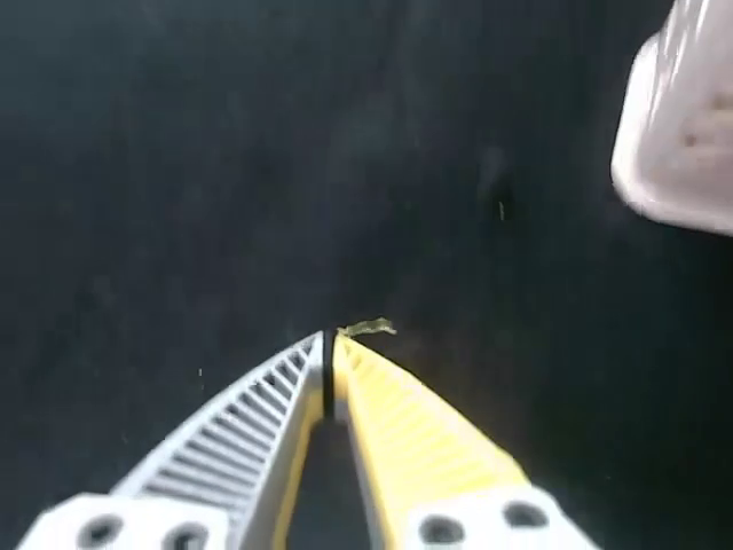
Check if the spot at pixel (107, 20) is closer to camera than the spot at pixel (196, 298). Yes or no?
No.

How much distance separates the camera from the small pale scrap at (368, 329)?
Around 17.2 centimetres.

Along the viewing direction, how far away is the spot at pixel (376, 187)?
Around 19.2 centimetres.

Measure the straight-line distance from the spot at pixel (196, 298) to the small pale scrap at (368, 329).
Around 6.4 centimetres.

